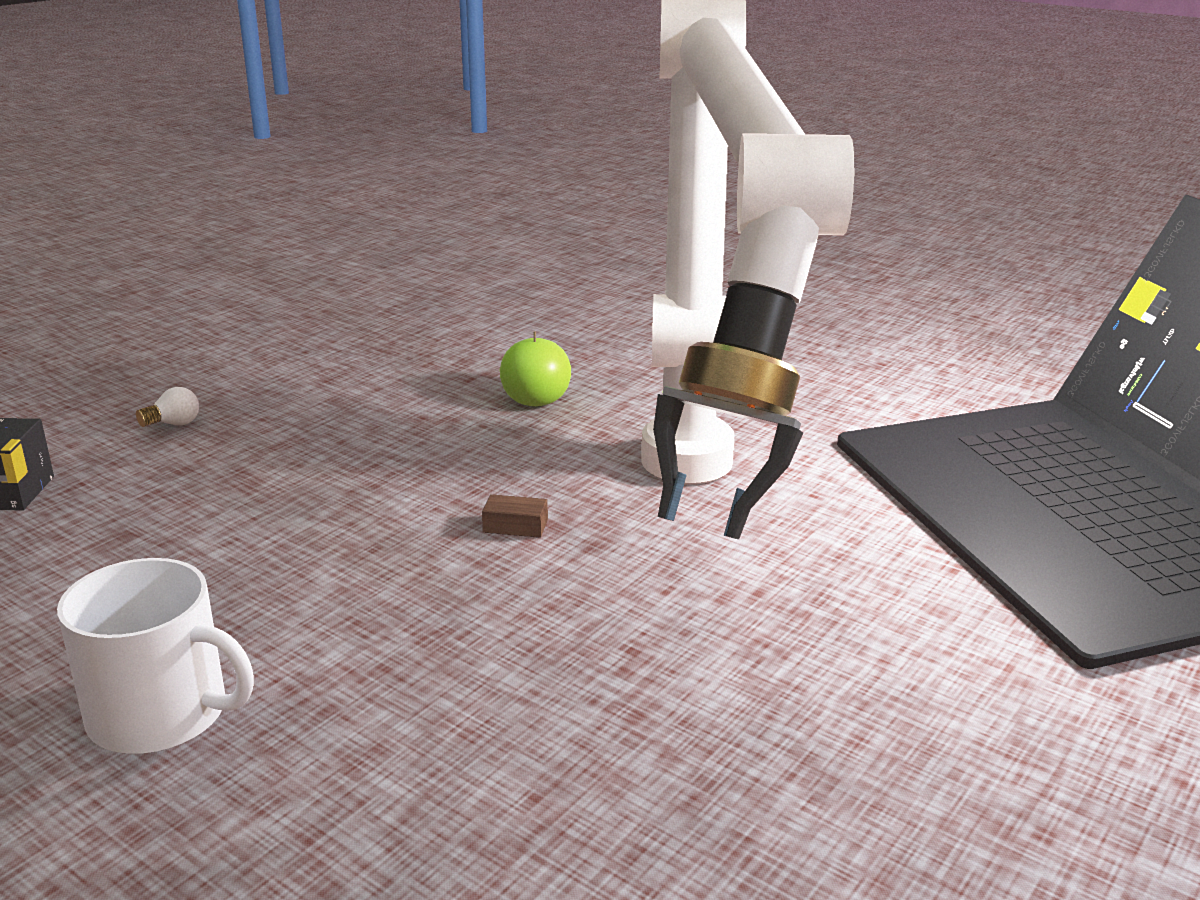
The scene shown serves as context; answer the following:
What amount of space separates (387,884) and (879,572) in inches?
17.66

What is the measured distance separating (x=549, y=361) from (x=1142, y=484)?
529 millimetres

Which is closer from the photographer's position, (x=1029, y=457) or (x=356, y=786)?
(x=356, y=786)

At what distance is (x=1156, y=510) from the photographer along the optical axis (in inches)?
39.31

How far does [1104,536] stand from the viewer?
962 mm

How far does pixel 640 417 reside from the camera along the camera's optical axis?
1177 millimetres

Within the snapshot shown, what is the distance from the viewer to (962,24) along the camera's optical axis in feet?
11.025

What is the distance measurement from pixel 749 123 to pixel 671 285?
22.4 cm

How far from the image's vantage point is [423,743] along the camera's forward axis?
0.765m

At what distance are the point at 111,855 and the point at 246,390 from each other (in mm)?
619

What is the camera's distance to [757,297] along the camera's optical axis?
2.462 feet

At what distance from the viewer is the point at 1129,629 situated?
0.854 meters

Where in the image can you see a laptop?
(1081, 475)

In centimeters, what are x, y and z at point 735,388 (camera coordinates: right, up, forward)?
(8.0, 3.6, 73.5)

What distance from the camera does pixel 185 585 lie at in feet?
2.599

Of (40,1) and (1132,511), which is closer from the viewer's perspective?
(1132,511)

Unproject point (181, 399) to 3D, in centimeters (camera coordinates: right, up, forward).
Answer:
(-38.4, 4.6, 113.7)

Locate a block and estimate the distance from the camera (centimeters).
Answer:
[515,515], 97.5 centimeters

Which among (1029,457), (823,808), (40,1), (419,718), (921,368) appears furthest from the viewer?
(40,1)
